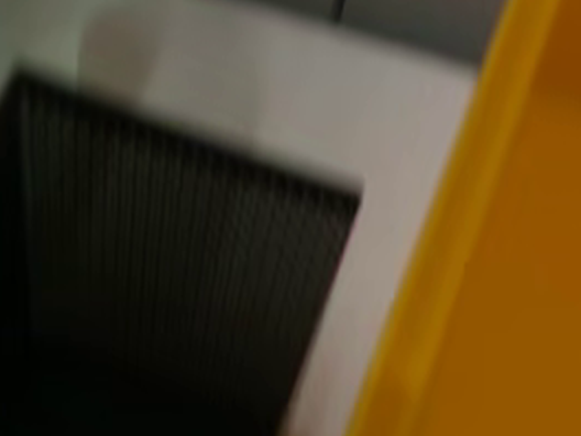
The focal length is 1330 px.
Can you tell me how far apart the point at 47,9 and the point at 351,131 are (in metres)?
0.095

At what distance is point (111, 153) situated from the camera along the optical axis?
0.269 m

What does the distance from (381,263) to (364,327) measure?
0.021 meters

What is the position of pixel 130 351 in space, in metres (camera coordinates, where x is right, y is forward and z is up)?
(-0.040, 0.333, -0.033)

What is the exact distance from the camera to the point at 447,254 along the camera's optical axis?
0.870ft

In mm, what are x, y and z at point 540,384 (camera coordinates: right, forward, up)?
(67, 358, -45)

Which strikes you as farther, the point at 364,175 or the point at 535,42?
the point at 364,175

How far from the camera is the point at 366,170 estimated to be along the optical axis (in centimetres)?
39.0

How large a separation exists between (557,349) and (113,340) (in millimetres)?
122

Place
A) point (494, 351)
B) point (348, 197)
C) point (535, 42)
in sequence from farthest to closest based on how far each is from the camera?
point (494, 351) > point (535, 42) > point (348, 197)

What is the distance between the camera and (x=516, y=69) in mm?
294

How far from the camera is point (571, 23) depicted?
1.246 ft

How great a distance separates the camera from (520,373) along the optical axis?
35.9 cm

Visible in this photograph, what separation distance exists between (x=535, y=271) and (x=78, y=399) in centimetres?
13.2

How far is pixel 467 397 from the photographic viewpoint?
35.4cm

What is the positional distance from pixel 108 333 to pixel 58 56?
71mm

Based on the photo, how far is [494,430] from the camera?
1.147 ft

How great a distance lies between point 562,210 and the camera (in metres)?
0.387

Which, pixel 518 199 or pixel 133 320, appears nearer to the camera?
pixel 133 320

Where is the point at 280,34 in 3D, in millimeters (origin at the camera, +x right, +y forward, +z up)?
(-3, 412, 57)

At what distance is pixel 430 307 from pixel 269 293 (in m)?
0.050

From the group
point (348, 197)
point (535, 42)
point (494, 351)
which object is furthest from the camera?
point (494, 351)

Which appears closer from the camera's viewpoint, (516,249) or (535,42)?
(535,42)
